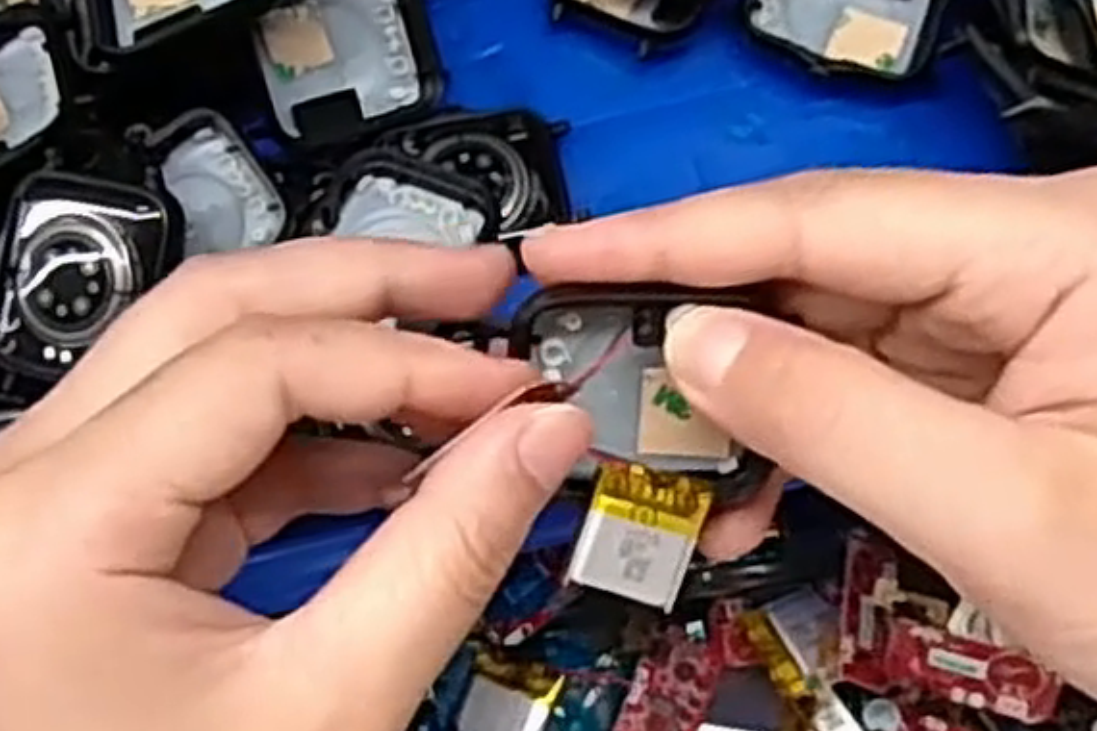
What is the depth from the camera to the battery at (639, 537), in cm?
20.9
